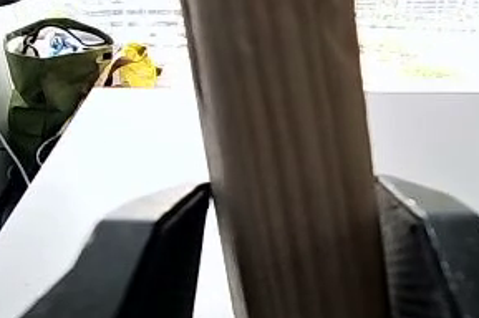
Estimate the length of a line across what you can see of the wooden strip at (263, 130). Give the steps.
True size ~ 2.7 cm
Endpoints: (205, 138), (364, 118)
Size in pixels = sqrt((364 - 205)**2 + (138 - 118)**2) = 160 px
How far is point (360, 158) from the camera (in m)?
0.083
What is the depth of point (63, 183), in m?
0.410
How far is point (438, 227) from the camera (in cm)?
7.2
